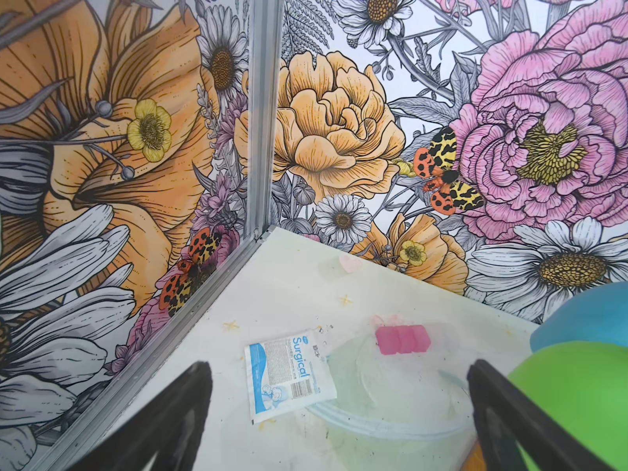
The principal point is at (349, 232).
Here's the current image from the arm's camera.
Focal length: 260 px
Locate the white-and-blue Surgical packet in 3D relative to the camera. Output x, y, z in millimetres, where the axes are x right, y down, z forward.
[-76, 192, 369]
